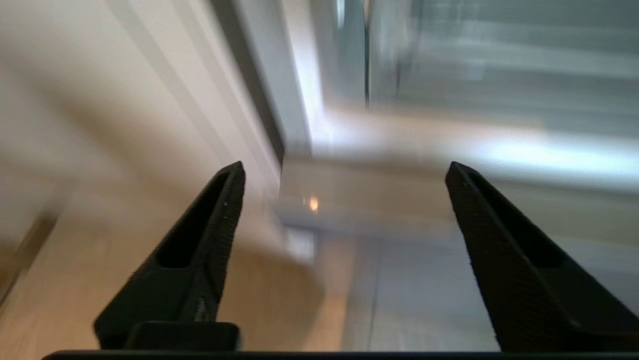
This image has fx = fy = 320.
Judging from the image, how far is pixel (318, 212) from pixel (173, 66), in centimeters? Digits only.
18.9
Tell me the distance from the camera to pixel (318, 212). Give it in centimeters. Digits only.
30.8
pixel (343, 316) further from lens than pixel (618, 219)
yep
What's the camera's distance to pixel (253, 325), in centimeters? Digits only.
101.0
Find the depth of pixel (173, 66). Give it in centimeters. Digits only.
29.5
Compute the depth of pixel (239, 314) in camera coordinates. Give it in centimeters. Digits only.
102.8
